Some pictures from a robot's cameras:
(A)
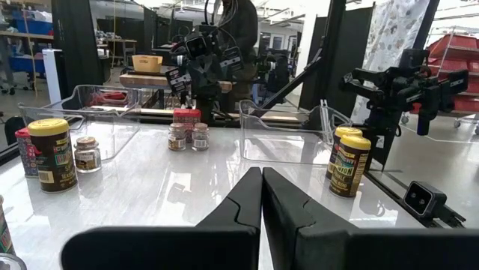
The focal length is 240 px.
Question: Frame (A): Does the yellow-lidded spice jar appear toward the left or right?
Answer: left

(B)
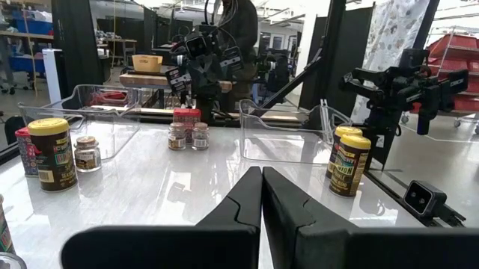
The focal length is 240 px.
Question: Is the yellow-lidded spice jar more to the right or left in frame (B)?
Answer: left

